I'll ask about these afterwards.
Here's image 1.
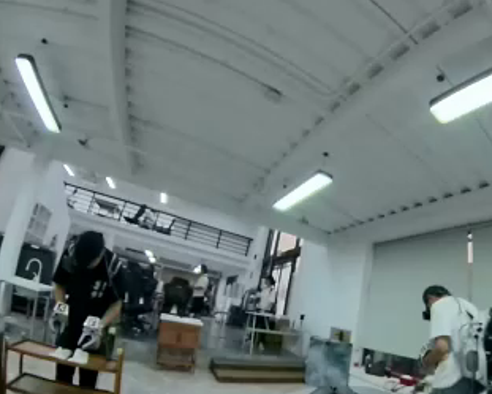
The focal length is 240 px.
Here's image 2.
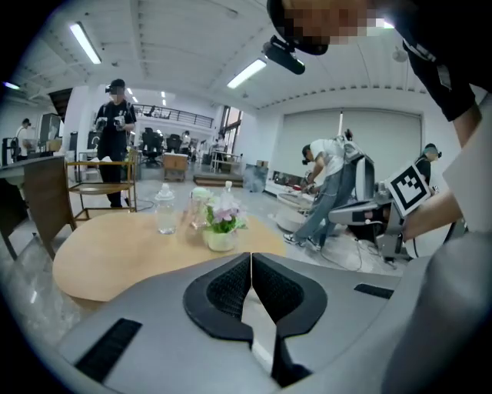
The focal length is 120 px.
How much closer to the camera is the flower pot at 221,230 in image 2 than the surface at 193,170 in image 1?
11.0 ft
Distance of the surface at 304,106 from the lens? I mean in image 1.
around 7.1 ft
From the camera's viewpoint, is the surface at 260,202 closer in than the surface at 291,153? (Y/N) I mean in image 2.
Y
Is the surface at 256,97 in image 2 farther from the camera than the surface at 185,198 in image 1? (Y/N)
N
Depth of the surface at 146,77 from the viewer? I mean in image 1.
around 7.6 ft
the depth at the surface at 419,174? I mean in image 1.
around 7.5 ft
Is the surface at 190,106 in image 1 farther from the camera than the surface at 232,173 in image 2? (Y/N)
N
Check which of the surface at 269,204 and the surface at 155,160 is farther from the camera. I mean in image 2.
the surface at 155,160
